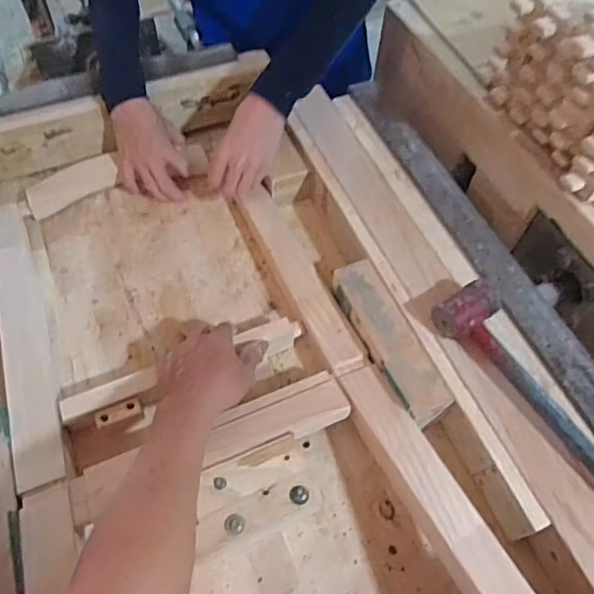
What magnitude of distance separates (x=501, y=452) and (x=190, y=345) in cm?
35.4

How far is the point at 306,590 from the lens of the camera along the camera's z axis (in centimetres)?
54.7

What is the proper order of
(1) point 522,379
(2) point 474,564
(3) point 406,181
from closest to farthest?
1. (2) point 474,564
2. (1) point 522,379
3. (3) point 406,181

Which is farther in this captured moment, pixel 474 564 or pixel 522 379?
pixel 522 379

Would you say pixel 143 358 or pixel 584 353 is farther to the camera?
pixel 143 358

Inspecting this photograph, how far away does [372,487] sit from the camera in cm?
60.7

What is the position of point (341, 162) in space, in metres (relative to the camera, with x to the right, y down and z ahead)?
(0.063, -0.193, 0.769)

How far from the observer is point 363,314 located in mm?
646

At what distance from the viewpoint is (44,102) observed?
797 mm

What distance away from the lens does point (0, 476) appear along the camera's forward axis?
52.7 centimetres

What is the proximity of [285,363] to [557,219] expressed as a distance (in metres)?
0.394

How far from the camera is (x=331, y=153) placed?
2.552 ft

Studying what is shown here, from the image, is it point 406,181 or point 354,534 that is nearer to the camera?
point 354,534

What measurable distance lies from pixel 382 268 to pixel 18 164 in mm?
571

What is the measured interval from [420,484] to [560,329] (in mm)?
254

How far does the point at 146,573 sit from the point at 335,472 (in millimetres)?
292

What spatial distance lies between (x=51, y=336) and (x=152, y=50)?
1.697 feet

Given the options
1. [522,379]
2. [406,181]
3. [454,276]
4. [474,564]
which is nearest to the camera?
[474,564]

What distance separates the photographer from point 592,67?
55.4 centimetres

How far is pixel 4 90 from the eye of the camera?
88.3 cm

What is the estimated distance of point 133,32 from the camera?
791 millimetres

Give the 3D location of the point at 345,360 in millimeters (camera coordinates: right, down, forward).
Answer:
(58, 75, 639)

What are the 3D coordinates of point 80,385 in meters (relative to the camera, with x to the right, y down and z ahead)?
(-0.265, 0.108, 0.655)
